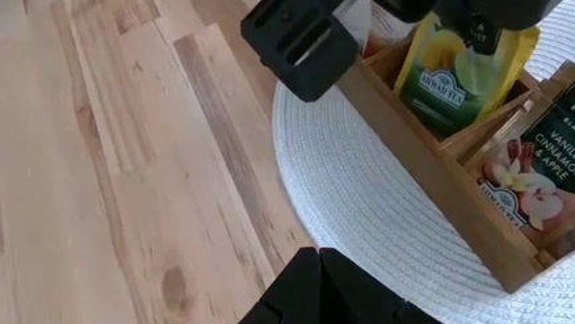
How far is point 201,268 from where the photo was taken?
0.283m

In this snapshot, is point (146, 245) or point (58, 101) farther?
point (58, 101)

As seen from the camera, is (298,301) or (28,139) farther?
(28,139)

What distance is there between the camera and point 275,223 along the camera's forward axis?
0.291m

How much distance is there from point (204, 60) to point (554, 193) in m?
0.284

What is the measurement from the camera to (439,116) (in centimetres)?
27.6

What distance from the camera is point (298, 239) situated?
0.282 m

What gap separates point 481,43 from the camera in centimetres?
24.6

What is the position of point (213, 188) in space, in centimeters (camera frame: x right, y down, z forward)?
(-5.5, 2.0, 31.3)

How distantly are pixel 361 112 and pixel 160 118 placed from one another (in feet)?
0.539

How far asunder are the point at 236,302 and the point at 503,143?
18.7 cm

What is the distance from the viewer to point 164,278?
0.932 ft

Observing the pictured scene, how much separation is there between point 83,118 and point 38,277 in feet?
0.460

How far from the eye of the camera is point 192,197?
313 mm

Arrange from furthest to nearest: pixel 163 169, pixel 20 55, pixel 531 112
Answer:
1. pixel 20 55
2. pixel 163 169
3. pixel 531 112

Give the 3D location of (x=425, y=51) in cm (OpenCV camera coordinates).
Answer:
(8.6, -6.8, 27.0)

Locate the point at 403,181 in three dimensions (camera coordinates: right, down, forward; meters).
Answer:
(0.078, 0.014, 0.288)

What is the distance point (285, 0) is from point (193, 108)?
7.24 inches

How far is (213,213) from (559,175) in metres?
0.213

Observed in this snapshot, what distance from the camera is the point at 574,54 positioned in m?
0.314

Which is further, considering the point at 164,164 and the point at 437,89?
the point at 164,164

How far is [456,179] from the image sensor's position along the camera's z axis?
0.767 ft

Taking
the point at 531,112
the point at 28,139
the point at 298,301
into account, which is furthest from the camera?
the point at 28,139
